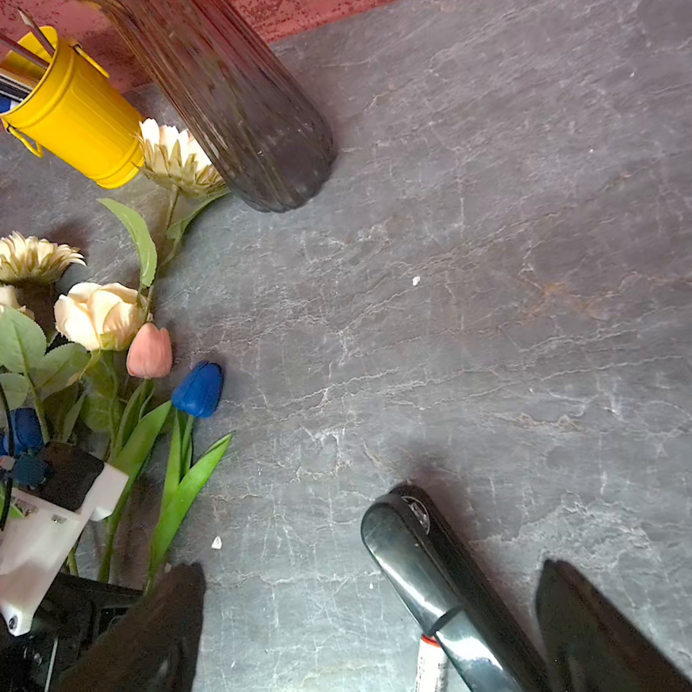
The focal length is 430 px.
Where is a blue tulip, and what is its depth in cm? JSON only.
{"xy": [199, 388], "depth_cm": 34.5}
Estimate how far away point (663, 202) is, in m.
0.28
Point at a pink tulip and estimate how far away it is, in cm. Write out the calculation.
Location: (149, 348)
Opposite edges: (146, 378), (156, 327)
Apparent size = sqrt((156 - 146)^2 + (378 - 327)^2) = 52 px
Actual size ≈ 4.3 cm
Distance from the camera = focal length * actual size / apparent size = 430 * 4.3 / 52 = 35.6 cm
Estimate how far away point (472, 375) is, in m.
0.30
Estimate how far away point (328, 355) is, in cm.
34.2
